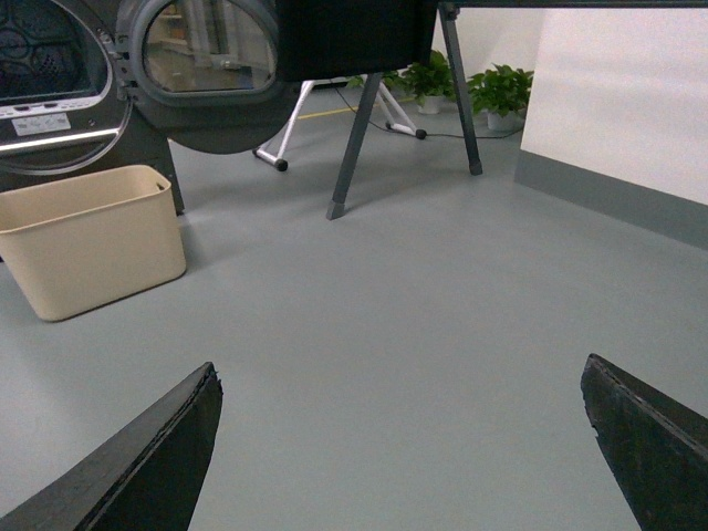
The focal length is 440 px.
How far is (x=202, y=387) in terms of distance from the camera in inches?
3.55

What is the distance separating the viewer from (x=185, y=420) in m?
0.082

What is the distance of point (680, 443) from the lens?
0.072 meters

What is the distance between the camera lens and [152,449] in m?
0.072

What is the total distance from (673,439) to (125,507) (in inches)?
3.50

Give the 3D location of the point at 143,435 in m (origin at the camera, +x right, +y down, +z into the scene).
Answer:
(-0.036, 0.028, 0.075)

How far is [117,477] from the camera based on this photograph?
0.066 meters

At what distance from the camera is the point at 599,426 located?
0.093 metres

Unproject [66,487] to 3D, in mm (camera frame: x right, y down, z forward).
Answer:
(-43, 33, 65)

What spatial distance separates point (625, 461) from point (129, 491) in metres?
0.089

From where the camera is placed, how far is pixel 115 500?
64 millimetres

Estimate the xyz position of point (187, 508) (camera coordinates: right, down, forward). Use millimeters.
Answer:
(-32, 46, 85)

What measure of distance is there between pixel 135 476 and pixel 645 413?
88 mm

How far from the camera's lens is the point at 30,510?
0.061m

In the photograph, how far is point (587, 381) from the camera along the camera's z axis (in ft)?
0.317

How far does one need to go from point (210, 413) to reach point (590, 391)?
82 mm
